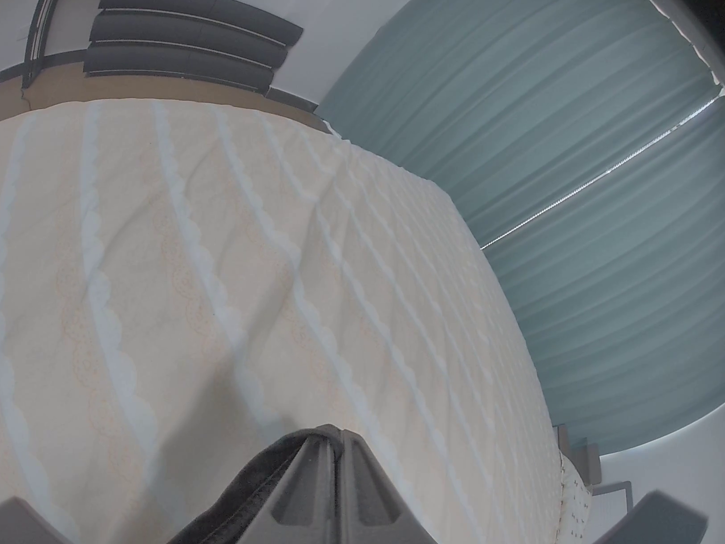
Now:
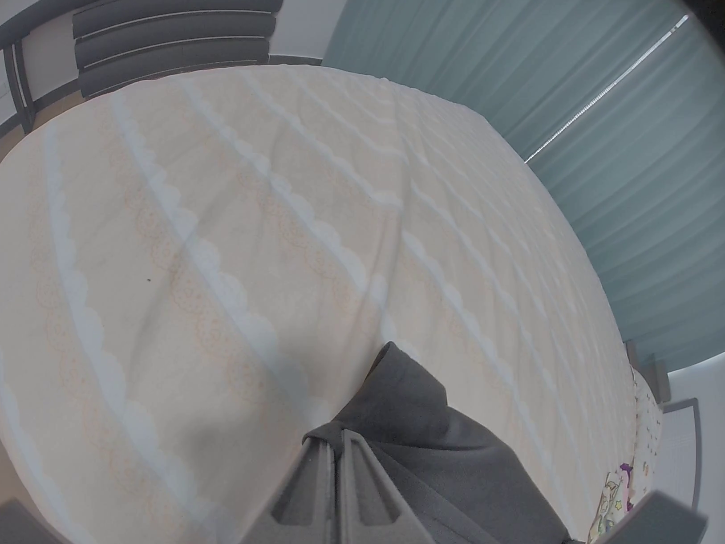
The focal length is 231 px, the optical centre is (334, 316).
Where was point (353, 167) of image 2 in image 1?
[213, 265]
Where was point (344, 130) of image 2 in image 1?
[237, 205]
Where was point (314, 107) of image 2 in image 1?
[217, 169]
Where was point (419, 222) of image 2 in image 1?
[275, 353]
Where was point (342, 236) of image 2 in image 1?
[144, 377]
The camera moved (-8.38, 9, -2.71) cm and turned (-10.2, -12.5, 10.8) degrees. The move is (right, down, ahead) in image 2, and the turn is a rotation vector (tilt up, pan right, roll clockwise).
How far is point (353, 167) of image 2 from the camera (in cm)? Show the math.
Same point in image 1: (213, 265)
Lens distortion: too large to triangulate
Depth ≈ 20.1 cm
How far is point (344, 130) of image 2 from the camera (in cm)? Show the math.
Same point in image 1: (237, 205)
Lens distortion: too large to triangulate
Depth ≈ 22.5 cm
